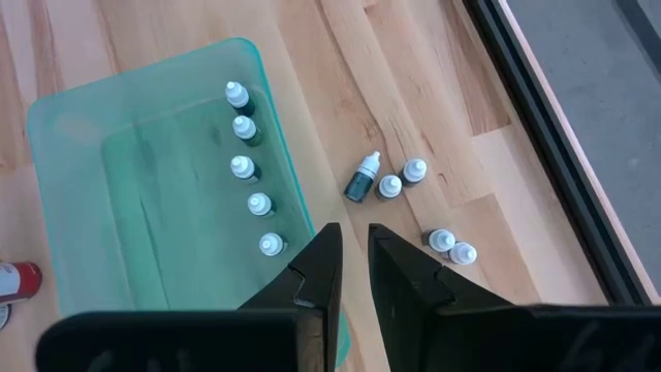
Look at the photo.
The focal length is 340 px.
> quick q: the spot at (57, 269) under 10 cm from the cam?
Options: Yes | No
No
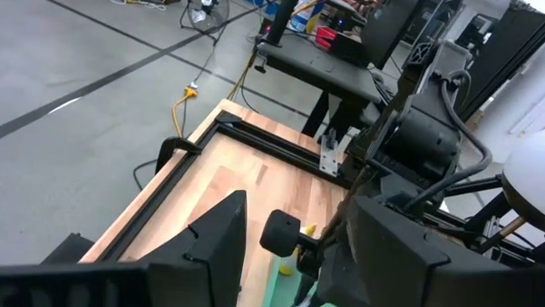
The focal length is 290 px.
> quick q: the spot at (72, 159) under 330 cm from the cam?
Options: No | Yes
Yes
